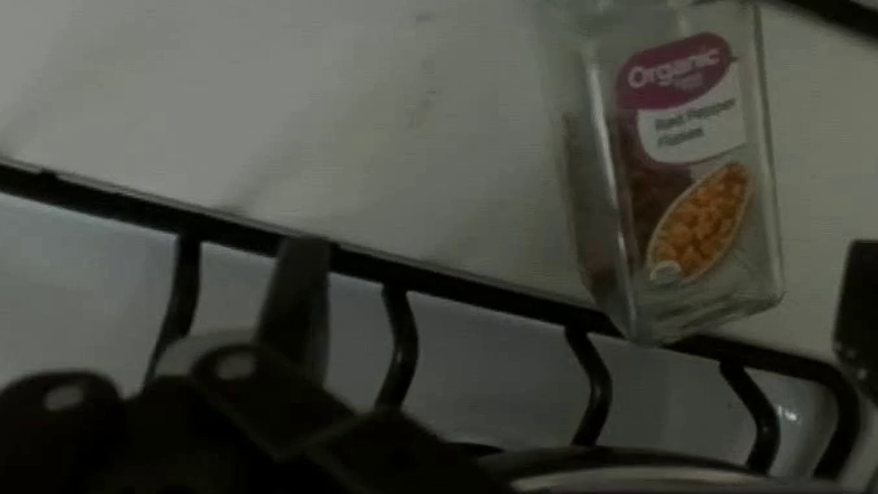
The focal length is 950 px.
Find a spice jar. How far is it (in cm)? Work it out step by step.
Position in the image: (646, 9)
Edge pixels: (559, 124), (765, 100)
Size in the image = √((765 − 559)² + (124 − 100)²) = 207 px
Physical size ≈ 4.7 cm
Distance = focal length × physical size ÷ size in the image = 950 × 4.7 ÷ 207 = 21.6 cm
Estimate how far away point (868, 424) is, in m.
0.315
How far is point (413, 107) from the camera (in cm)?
24.4
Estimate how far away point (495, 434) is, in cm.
31.5
